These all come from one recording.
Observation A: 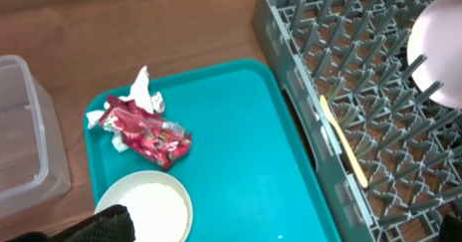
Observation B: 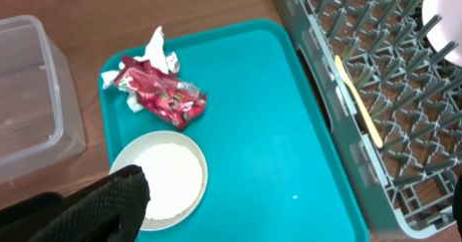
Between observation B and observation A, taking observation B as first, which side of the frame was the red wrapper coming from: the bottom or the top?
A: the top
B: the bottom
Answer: A
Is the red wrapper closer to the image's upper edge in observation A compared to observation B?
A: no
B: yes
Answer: A
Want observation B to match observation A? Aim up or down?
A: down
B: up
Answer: B
